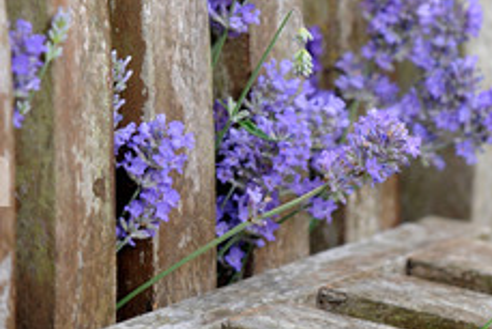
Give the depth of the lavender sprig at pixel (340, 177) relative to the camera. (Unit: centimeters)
97.6 centimeters.
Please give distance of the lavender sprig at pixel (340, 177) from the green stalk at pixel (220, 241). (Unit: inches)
2.9 inches.
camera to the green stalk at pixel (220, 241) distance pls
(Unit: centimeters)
100.3 centimeters.
